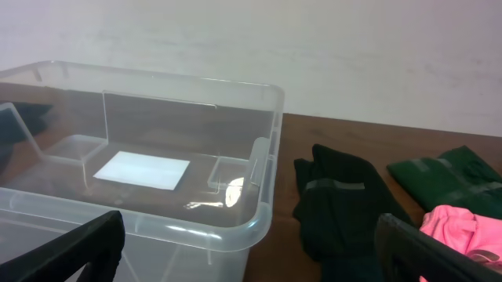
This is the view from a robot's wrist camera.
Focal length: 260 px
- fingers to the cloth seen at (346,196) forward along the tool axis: 18.5 centimeters.
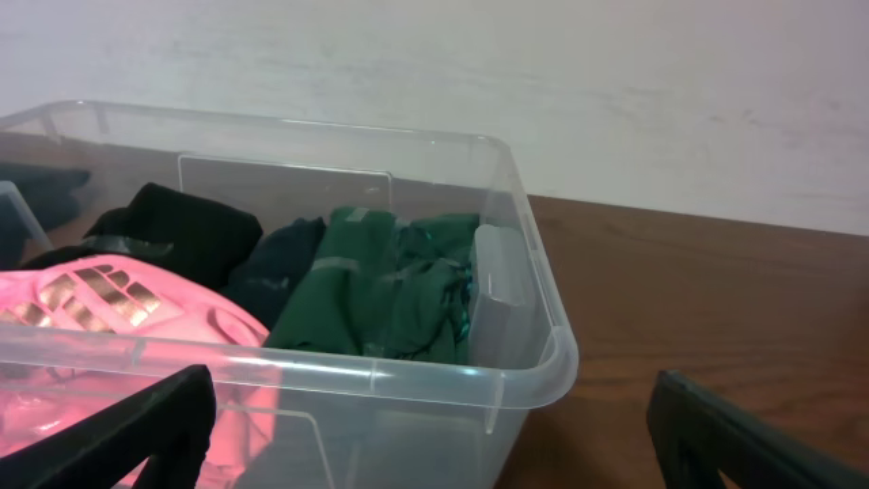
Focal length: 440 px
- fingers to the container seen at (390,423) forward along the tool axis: 5.4 centimeters.
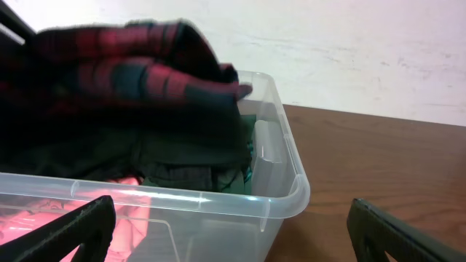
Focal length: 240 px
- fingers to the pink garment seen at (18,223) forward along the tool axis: 6.9 centimeters.
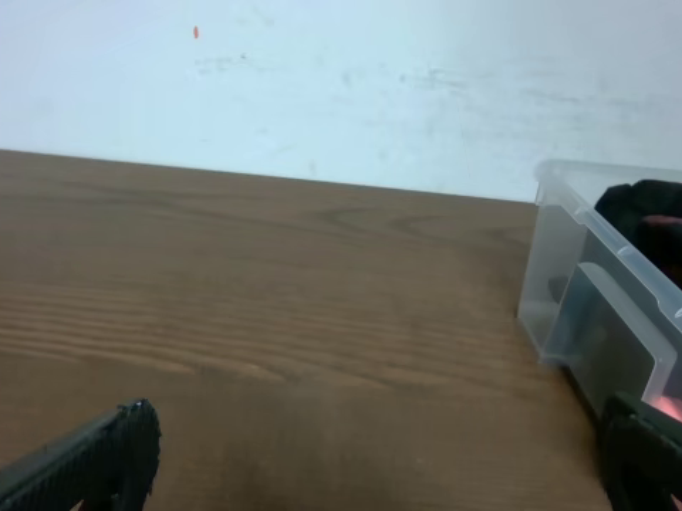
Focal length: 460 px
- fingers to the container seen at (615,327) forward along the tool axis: 15.6 centimeters.
